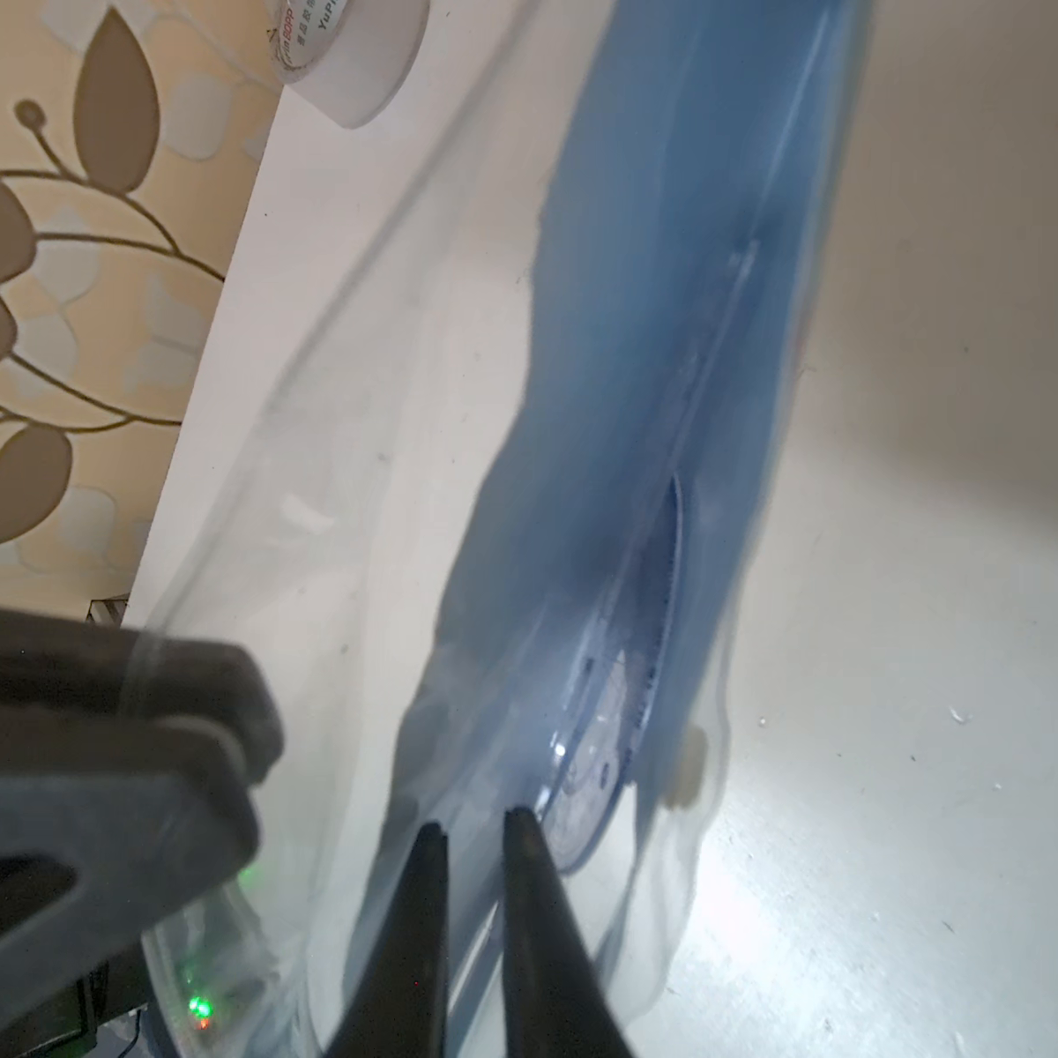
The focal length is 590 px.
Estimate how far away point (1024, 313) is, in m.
0.165
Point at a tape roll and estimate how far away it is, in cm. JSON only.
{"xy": [345, 46], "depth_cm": 33.1}
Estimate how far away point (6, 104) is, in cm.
41.0
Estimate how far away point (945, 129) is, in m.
0.180
